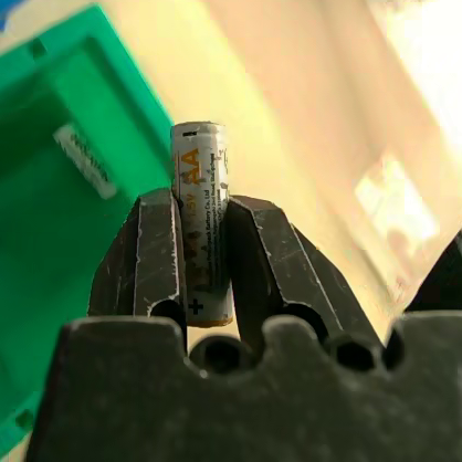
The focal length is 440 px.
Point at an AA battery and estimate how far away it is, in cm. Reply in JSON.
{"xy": [198, 159], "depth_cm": 10.3}
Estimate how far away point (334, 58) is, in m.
0.334
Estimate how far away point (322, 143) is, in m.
0.322
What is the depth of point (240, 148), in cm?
28.6
